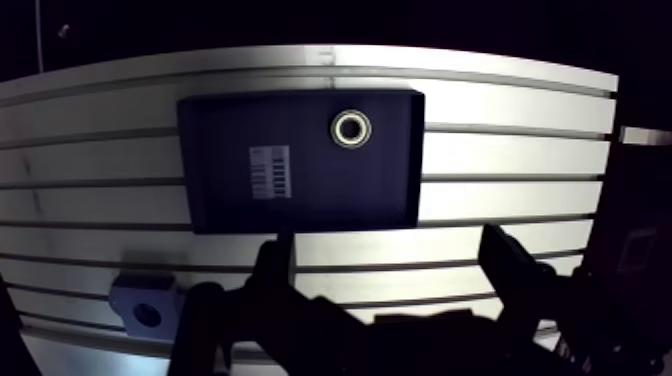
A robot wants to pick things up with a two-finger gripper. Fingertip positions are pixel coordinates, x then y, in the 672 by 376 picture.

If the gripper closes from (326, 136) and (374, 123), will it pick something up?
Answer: Yes

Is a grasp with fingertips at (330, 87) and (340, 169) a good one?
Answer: No

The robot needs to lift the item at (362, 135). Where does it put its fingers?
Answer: [[322, 142], [376, 111]]

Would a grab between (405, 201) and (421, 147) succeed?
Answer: No

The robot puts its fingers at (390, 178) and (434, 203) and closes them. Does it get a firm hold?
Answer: Yes

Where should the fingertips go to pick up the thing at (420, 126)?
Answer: [[394, 188], [427, 214]]

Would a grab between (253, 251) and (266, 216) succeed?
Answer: No

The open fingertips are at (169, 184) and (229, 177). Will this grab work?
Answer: Yes

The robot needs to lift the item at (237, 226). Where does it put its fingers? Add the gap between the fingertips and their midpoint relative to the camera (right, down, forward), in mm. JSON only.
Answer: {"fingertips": [[178, 162], [215, 162]], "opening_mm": 36, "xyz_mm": [-114, -27, 338]}

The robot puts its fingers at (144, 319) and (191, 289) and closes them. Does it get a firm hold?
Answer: No

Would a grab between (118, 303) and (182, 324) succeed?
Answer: Yes

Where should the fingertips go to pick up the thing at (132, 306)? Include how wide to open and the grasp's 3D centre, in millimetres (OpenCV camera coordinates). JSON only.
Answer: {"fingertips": [[144, 273], [172, 333]], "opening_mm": 89, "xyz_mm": [-189, 131, 404]}

